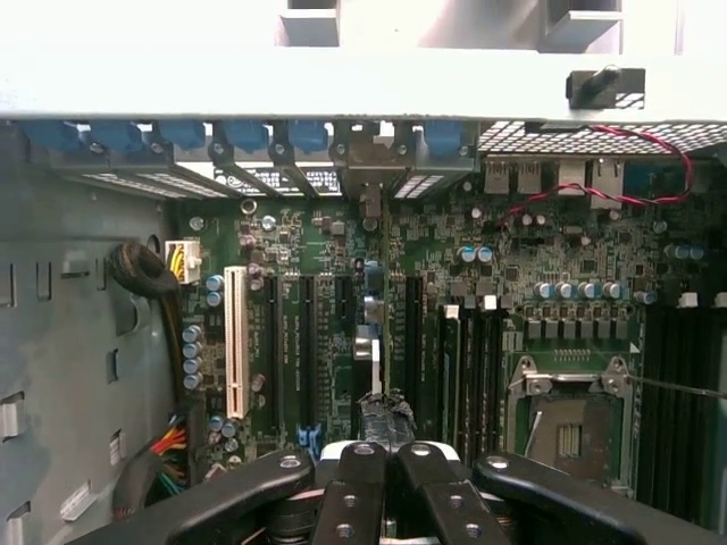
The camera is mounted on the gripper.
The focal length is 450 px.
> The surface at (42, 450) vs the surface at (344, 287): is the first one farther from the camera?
no
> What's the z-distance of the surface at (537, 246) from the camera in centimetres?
26.0
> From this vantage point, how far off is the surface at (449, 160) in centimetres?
15.0
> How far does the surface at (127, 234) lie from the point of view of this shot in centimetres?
21.6
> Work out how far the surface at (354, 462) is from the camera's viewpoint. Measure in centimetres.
10.4
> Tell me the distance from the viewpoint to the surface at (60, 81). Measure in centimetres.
10.7
